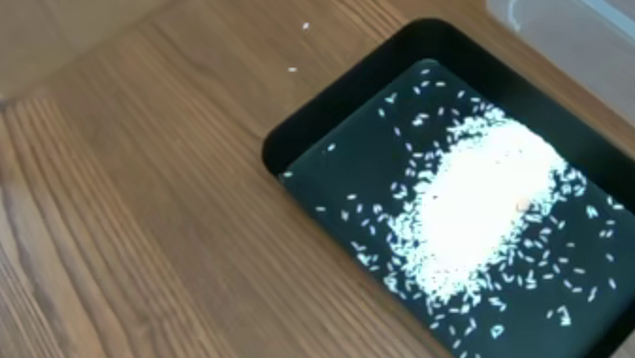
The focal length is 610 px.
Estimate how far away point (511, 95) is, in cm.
47.6
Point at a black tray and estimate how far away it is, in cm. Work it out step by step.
Pixel: (539, 347)
Endpoints: (356, 66), (626, 334)
Span in pixels = √((626 - 356)² + (334 - 66)²) = 380 px
True span ≈ 27.2 cm
Depth = focal length · true span / span in pixels = 610 · 27.2 / 380 = 43.7 cm
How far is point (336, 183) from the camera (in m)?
0.468
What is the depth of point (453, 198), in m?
0.456
